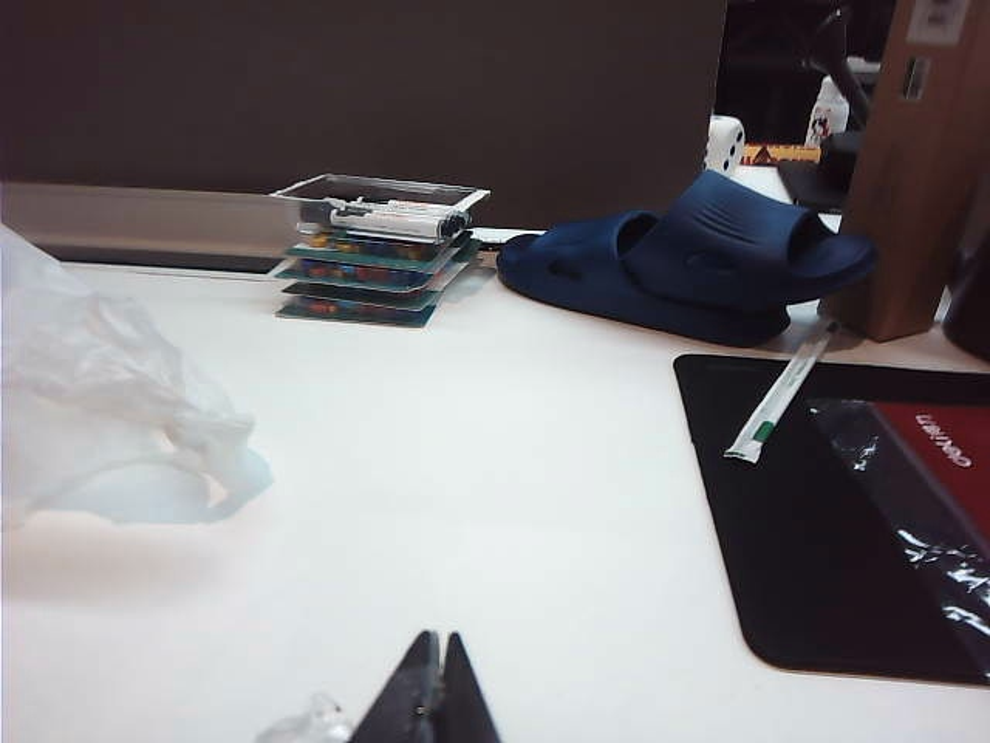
- For my lab report, what is the width of the dark blue slipper seen at x=696, y=256? Report lengths in metres. Round it.
- 0.09 metres
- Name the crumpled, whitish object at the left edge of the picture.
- a plastic bag
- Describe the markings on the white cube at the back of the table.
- black dots
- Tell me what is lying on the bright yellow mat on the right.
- The mat on the right is black, not yellow, and a thin wrapped stick and a red item in clear plastic are lying on it.
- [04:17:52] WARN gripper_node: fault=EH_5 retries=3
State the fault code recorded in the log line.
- EH_5
